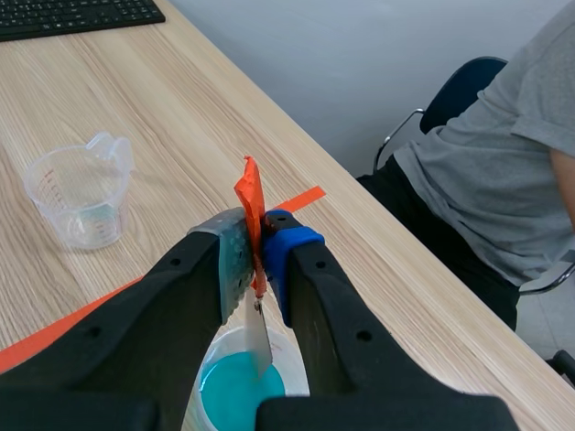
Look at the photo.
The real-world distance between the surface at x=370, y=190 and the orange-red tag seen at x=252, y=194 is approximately 0.731 m.
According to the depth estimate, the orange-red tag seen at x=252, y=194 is 0.117 m from the camera.
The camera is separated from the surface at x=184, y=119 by 0.563 m.
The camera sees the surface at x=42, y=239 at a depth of 0.404 m.
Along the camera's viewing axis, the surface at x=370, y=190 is 0.818 m out.
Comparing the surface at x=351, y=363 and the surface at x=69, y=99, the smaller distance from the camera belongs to the surface at x=351, y=363.
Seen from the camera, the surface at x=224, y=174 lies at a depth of 0.515 m.
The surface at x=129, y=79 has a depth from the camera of 0.591 m.
